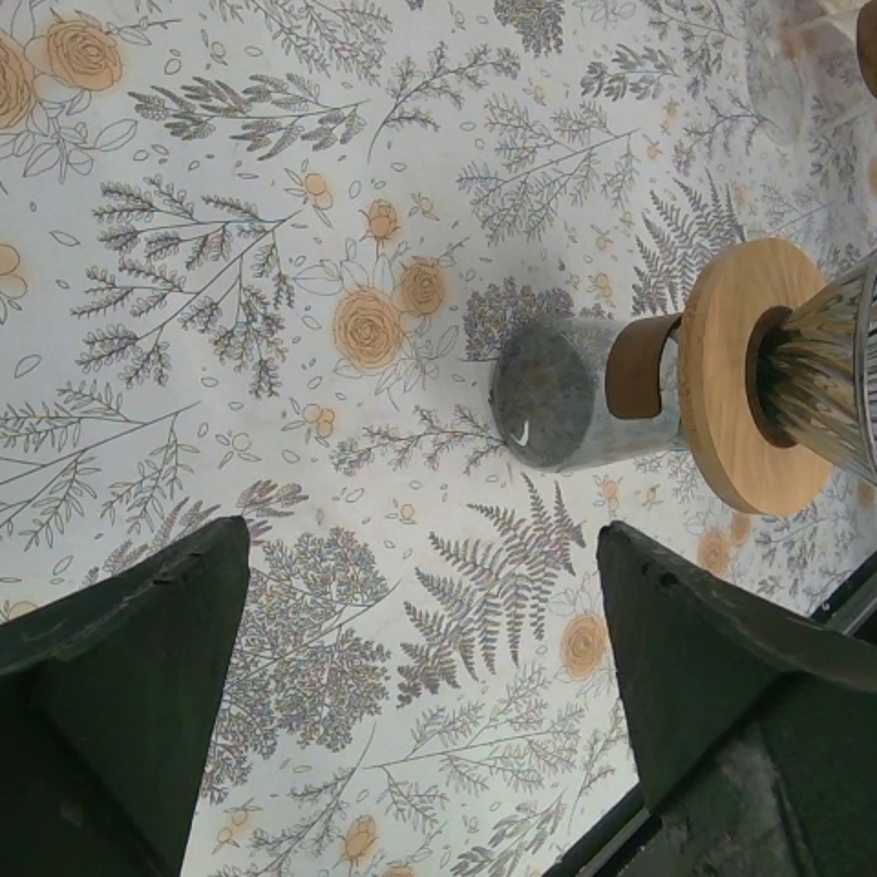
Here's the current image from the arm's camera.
TCP to the round wooden stand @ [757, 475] along tool axis: 4 in
sideways offset of the round wooden stand from fingertips: 5 in right
